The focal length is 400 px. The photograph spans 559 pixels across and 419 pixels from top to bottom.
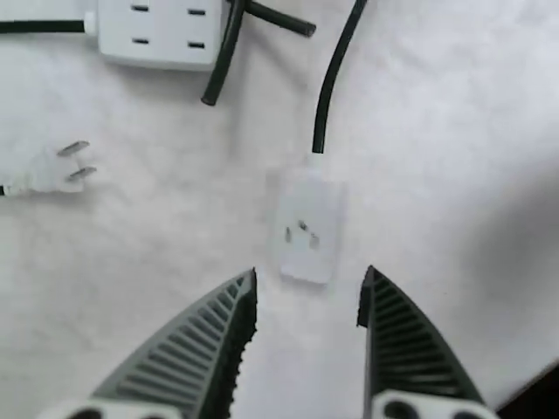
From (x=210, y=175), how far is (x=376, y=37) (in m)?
0.09

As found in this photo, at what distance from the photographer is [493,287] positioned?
0.634ft

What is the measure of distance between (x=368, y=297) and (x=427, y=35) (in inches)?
4.10

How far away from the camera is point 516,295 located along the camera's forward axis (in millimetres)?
194

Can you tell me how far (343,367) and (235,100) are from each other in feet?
0.49

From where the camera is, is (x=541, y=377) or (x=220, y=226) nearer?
(x=220, y=226)

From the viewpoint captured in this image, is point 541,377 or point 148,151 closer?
point 148,151

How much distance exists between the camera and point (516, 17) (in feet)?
0.49

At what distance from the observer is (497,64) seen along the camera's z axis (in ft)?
0.51

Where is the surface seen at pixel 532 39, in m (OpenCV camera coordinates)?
(0.100, -0.063, 0.152)

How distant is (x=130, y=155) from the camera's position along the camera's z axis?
7.04 inches

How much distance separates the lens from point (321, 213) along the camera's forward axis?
0.18 m

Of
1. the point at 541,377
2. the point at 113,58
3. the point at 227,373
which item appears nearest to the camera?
the point at 227,373

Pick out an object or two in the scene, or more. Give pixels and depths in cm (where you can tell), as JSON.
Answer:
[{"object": "stiff black cord", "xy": [331, 79]}, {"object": "single outlet socket", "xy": [305, 229], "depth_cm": 18.6}, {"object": "bench", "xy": [455, 132], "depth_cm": 16.6}]

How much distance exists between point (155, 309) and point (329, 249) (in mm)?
97

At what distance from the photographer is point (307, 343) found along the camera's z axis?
8.24 inches

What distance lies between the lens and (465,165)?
17.1cm

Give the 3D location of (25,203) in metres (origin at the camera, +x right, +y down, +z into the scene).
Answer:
(-0.118, 0.000, 0.192)
